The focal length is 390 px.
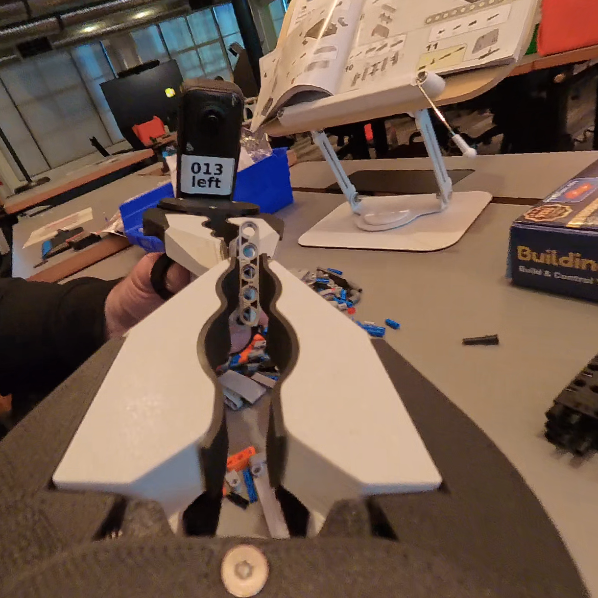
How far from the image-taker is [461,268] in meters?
0.425

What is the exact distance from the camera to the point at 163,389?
7.6 centimetres

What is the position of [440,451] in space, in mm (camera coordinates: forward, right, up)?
(72, 23, -27)

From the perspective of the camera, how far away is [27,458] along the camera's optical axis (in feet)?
0.199

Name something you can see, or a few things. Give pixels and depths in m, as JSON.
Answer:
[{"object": "grey holed beam", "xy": [248, 281], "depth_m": 0.142}, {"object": "single black pin", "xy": [481, 339], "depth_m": 0.324}]

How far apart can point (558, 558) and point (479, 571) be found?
0.012 metres

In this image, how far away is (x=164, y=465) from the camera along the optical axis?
0.208 feet

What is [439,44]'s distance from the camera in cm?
40.6

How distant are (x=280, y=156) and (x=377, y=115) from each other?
298mm

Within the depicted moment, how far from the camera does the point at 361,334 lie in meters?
0.098

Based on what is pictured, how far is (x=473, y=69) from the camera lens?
0.389 metres

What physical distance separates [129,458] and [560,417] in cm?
24.2

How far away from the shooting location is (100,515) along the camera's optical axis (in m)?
0.055

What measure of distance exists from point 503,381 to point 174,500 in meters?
0.275

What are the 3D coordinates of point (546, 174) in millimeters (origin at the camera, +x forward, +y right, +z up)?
(566, 315, 163)
